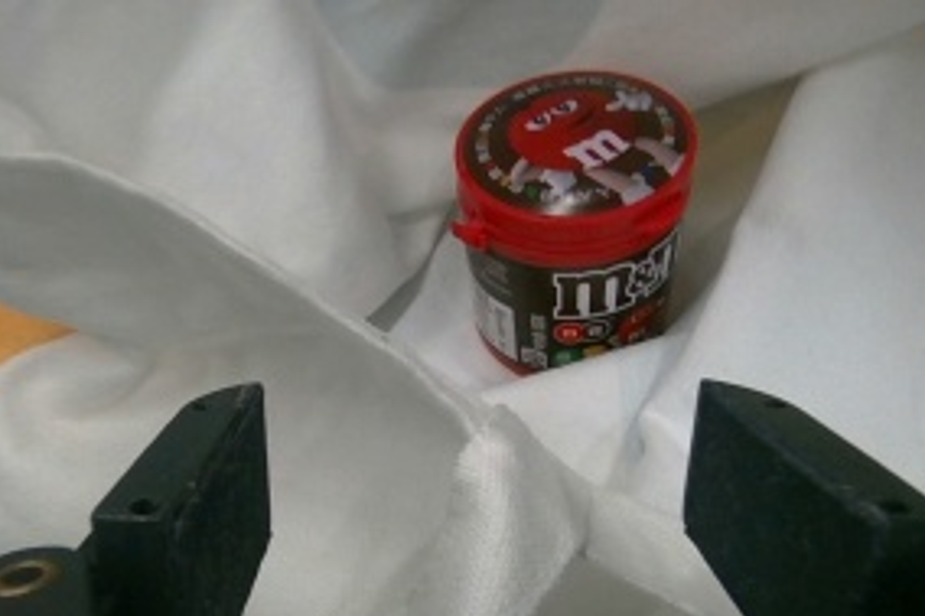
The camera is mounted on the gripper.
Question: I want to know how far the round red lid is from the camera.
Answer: 18.5 cm

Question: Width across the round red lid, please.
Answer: 5.9 cm

